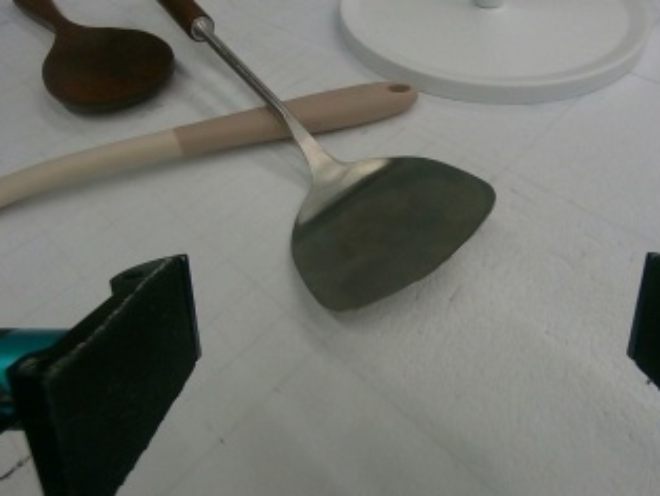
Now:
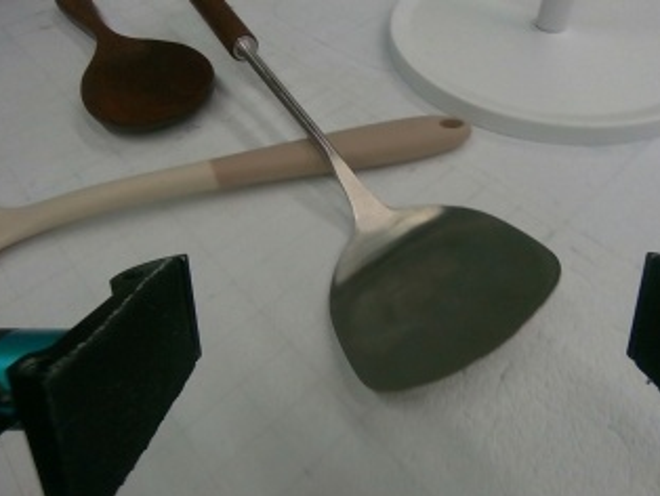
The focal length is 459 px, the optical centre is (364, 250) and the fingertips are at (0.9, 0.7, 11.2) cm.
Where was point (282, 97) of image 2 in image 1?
[240, 70]
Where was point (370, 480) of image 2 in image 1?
[334, 391]
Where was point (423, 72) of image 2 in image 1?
[372, 47]
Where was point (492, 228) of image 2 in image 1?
[438, 170]
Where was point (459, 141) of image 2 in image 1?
[407, 105]
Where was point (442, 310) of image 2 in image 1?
[393, 242]
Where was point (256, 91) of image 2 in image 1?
[216, 72]
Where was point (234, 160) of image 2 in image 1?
[197, 128]
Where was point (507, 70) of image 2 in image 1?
[449, 42]
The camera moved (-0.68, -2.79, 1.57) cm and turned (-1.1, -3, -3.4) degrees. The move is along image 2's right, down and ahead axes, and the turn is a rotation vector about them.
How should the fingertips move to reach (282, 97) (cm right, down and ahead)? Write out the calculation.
Same point in image 1: (240, 70)
Lens distortion: small
Corrected for the turn = (240, 70) rotated by (1.1, 3, 3.4) degrees = (276, 56)
Parallax in y = 56 - 97 = -41 px
Pixels from centre = 56 - 250 = -194 px
Depth = (focal length * move down - pixels from centre * move ahead) / parallax = (459 * (-2.79) - (-194) * 1.57) / (-41) = (-1280.61 - (-304.58)) / (-41) = -976.03 / (-41) = 23.8 cm
Right of the camera = (x - centre x) * depth / focal length = (282 - 364) * 23.8 / 459 = -4.3 cm
Down from the camera = (y - centre y) * depth / focal length = (97 - 250) * 23.8 / 459 = -7.9 cm
Offset = (right, down, depth) - fingertips = (-4.3, -7.9, 23.8) - (0.9, 0.7, 11.2) = (-5.2, -8.6, 12.6) cm
Between the fingers? no
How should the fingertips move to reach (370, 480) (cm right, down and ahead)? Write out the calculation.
Same point in image 1: (334, 391)
Lens distortion: small
Corrected for the turn = (334, 391) rotated by (1.1, 3, 3.4) degrees = (350, 380)
Parallax in y = 380 - 480 = -100 px
Pixels from centre = 380 - 250 = 130 px
Depth = (focal length * move down - pixels from centre * move ahead) / parallax = (459 * (-2.79) - 130 * 1.57) / (-100) = (-1280.61 - 204.1) / (-100) = -1484.71 / (-100) = 14.8 cm
Right of the camera = (x - centre x) * depth / focal length = (370 - 364) * 14.8 / 459 = 0.2 cm
Down from the camera = (y - centre y) * depth / focal length = (480 - 250) * 14.8 / 459 = 7.4 cm
Offset = (right, down, depth) - fingertips = (0.2, 7.4, 14.8) - (0.9, 0.7, 11.2) = (-0.7, 6.7, 3.6) cm
Between the fingers? no
